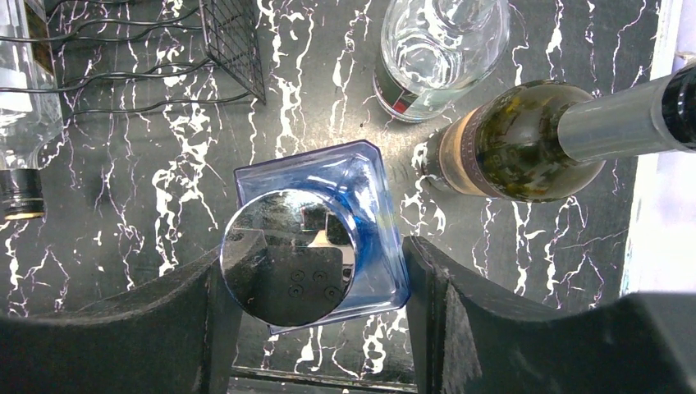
Question: To push the bottle seen at (443, 34) away from the black cap seen at (20, 180), which side of the bottle seen at (443, 34) does my hand go on, left or right, from the camera's view?
(A) right
(B) left
Answer: (B) left

Question: Relative to the black cap seen at (20, 180), does the bottle seen at (443, 34) belong to the foreground or the background of the shot?
(A) the background
(B) the foreground
Answer: (B) the foreground

Question: Suppose the bottle seen at (443, 34) stays put and the black cap seen at (20, 180) gets nudged away from it. Seen from the camera, does the black cap seen at (20, 180) slide right or left?
(A) right
(B) left
Answer: (B) left

